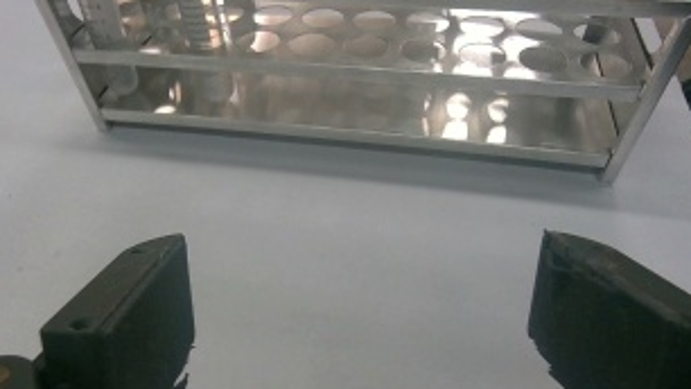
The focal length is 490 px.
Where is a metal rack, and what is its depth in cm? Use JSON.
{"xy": [525, 80], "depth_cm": 18.2}
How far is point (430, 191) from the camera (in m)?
0.209
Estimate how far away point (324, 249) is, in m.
0.190
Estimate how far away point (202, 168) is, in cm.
22.3
